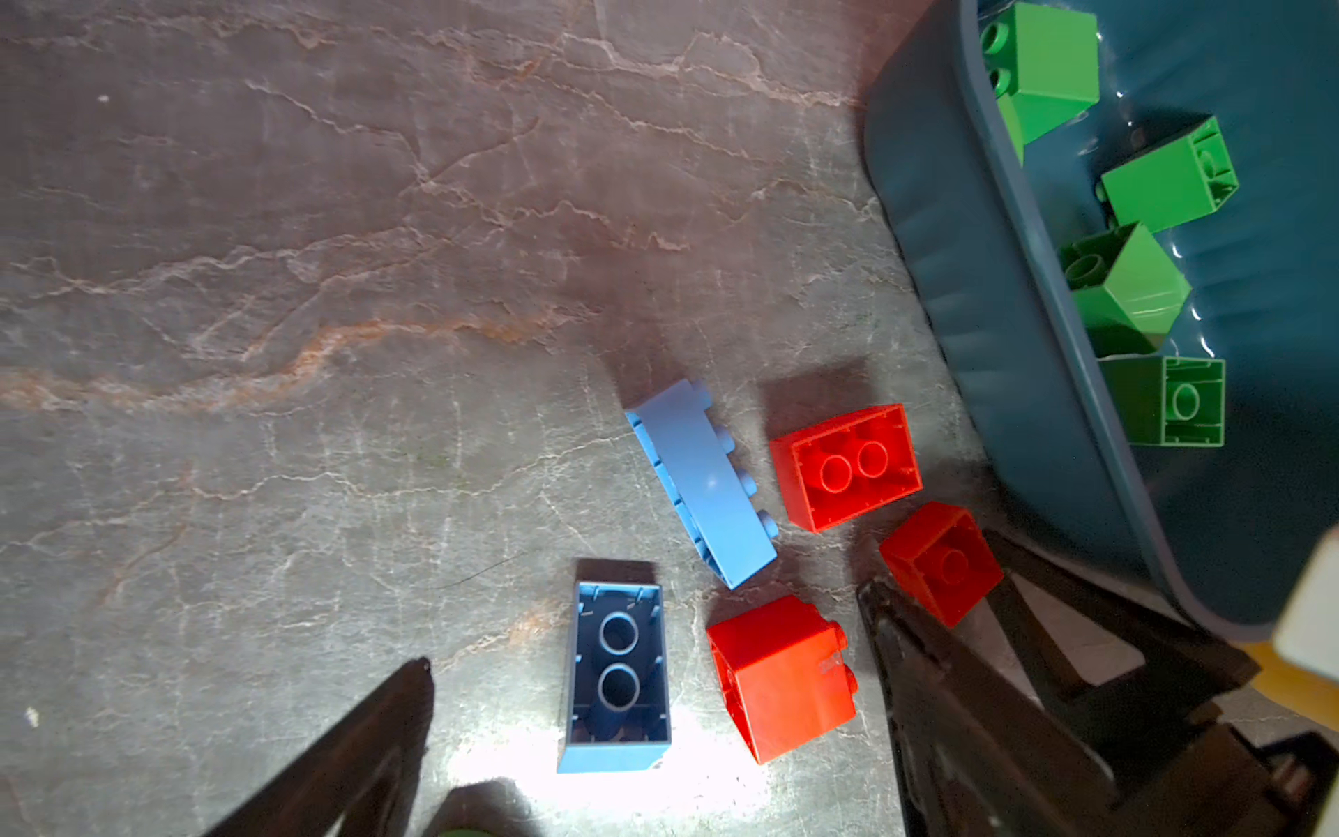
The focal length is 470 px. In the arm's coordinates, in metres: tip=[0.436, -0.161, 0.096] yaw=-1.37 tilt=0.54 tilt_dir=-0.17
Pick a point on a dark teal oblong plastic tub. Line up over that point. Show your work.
Dark teal oblong plastic tub: pixel (1211, 521)
Where the gripper would land: (611, 568)
Offset right in the picture ≈ 0.256 m
Offset up in the picture ≈ 0.011 m
Picture right, in the arm's axes = (cos(yaw), sin(yaw)) = (cos(-1.37), sin(-1.37)) = (0.199, -0.980)
Picture up, in the arm's axes = (-sin(yaw), cos(yaw)) = (0.980, 0.199)
Move = offset right · picture right + offset up · picture up = 0.256 · (0.199, -0.980) + 0.011 · (0.980, 0.199) = (0.062, -0.249) m
Goal = tip + move = (0.436, -0.161) + (0.062, -0.249) = (0.498, -0.410) m
Distance to move = √(0.062² + (-0.249)²) = 0.257 m
Lined up to begin with (within 0.02 m)? 0.257 ≥ 0.02, so no
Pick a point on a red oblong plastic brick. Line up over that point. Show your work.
Red oblong plastic brick: pixel (936, 553)
Where the gripper would land: (611, 568)
Offset right in the picture ≈ 0.124 m
Offset up in the picture ≈ 0.003 m
Picture right, in the arm's axes = (cos(yaw), sin(yaw)) = (cos(-1.37), sin(-1.37)) = (0.199, -0.980)
Picture up, in the arm's axes = (-sin(yaw), cos(yaw)) = (0.980, 0.199)
Move = offset right · picture right + offset up · picture up = 0.124 · (0.199, -0.980) + 0.003 · (0.980, 0.199) = (0.028, -0.121) m
Goal = tip + move = (0.436, -0.161) + (0.028, -0.121) = (0.464, -0.282) m
Distance to move = √(0.028² + (-0.121)²) = 0.124 m
Lined up to begin with (within 0.02 m)? 0.124 ≥ 0.02, so no
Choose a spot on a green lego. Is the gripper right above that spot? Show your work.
Green lego: pixel (1178, 181)
Where the gripper would land: (611, 568)
Offset right in the picture ≈ 0.233 m
Offset up in the picture ≈ 0.146 m
Picture right, in the arm's axes = (cos(yaw), sin(yaw)) = (cos(-1.37), sin(-1.37)) = (0.199, -0.980)
Picture up, in the arm's axes = (-sin(yaw), cos(yaw)) = (0.980, 0.199)
Move = offset right · picture right + offset up · picture up = 0.233 · (0.199, -0.980) + 0.146 · (0.980, 0.199) = (0.189, -0.199) m
Goal = tip + move = (0.436, -0.161) + (0.189, -0.199) = (0.625, -0.360) m
Distance to move = √(0.189² + (-0.199)²) = 0.274 m
Lined up (within 0.02 m)? 0.274 ≥ 0.02, so no
